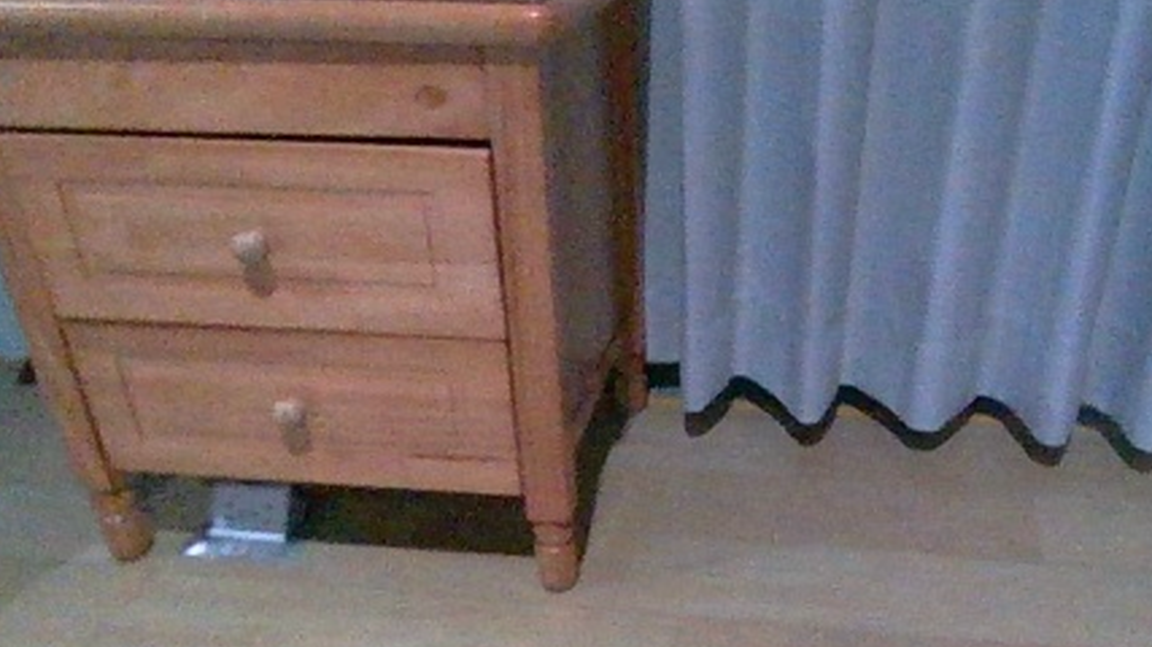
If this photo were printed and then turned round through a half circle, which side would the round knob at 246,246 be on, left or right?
right
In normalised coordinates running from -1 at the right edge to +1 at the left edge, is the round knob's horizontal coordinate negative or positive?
positive
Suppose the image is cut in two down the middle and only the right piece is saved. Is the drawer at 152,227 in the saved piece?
no
